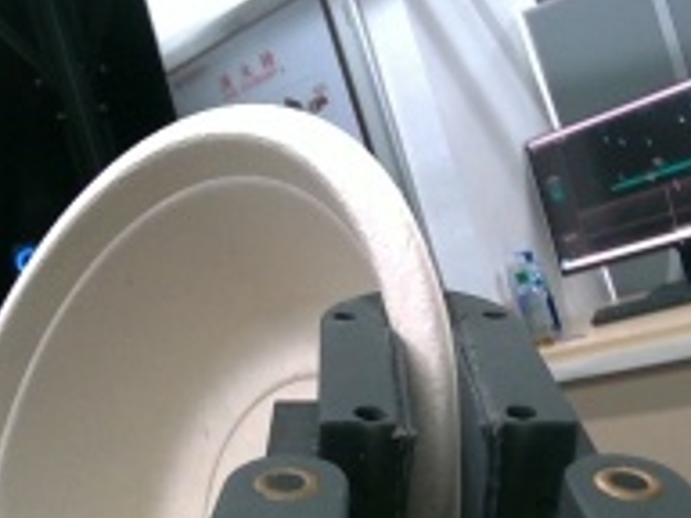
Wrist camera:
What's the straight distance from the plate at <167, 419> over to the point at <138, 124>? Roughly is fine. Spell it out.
One hundred sixty-three centimetres
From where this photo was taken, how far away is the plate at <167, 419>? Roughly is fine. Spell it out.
Twenty-one centimetres
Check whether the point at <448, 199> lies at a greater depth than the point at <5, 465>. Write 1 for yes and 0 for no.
1
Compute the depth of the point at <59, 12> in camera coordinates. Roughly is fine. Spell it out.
One hundred seventy-four centimetres
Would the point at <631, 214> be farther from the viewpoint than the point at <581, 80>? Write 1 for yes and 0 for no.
0
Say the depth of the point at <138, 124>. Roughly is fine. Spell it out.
One hundred seventy-five centimetres
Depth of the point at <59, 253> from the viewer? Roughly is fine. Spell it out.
Twenty centimetres
